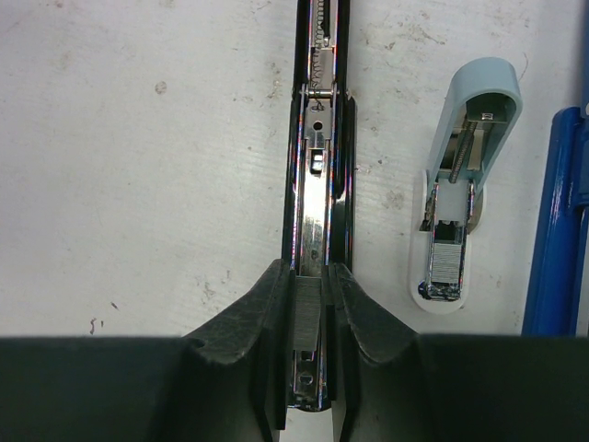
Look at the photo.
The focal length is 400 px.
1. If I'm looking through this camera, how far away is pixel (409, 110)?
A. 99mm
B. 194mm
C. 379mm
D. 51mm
B
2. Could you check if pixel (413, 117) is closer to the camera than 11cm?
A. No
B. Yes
A
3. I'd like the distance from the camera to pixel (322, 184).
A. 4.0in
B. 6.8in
B
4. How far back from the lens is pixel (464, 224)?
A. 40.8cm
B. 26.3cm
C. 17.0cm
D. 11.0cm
C
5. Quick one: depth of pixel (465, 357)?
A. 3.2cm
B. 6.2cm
A
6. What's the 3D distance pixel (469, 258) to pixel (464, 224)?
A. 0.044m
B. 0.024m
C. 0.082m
B
